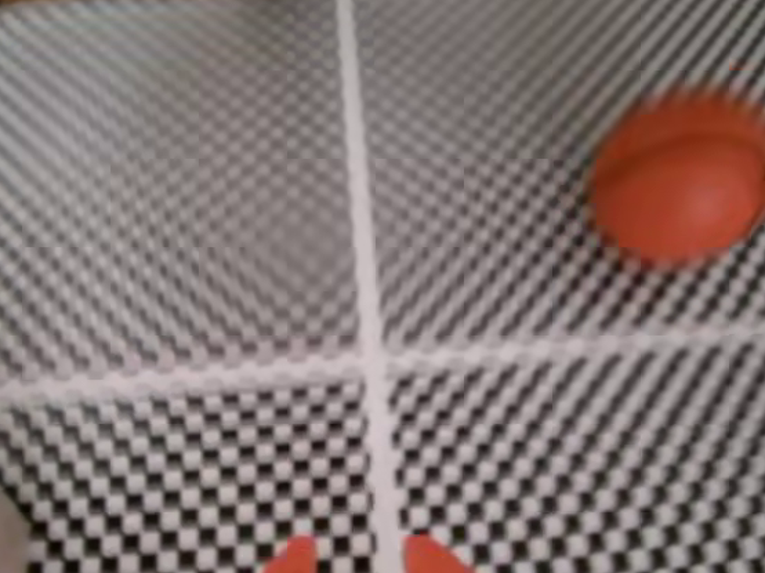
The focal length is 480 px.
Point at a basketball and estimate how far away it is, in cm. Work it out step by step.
Location: (680, 182)
Edge pixels: (663, 98), (702, 255)
Apparent size = sqrt((702 - 663)^2 + (255 - 98)^2) = 162 px
True size ≈ 6.0 cm
Distance = focal length * true size / apparent size = 480 * 6.0 / 162 = 17.8 cm
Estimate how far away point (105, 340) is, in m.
0.189
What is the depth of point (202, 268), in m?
0.200
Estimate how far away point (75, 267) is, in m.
0.199
